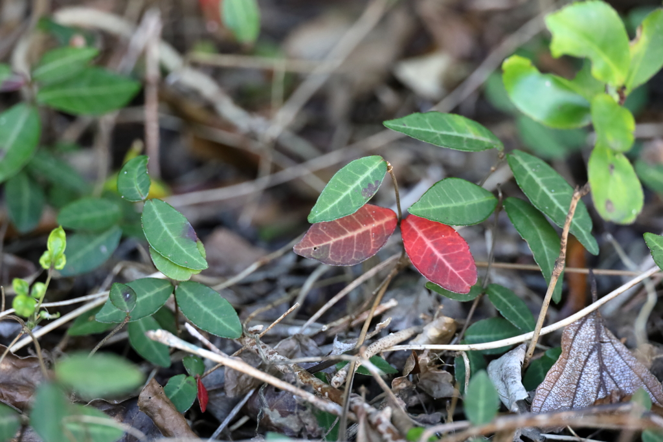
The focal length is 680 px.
The physical width of the pale dry stick located at (x=243, y=369) comes out to 0.3 cm.
Along its longest axis, the green leaf located at (x=445, y=131) measures 4.5 cm.
The red leaf located at (x=348, y=237) measures 1.7 cm across.
At its longest, the red leaf located at (x=348, y=237) measures roughly 3.8 cm.
The green leaf located at (x=445, y=131) is at a depth of 25.7 cm.
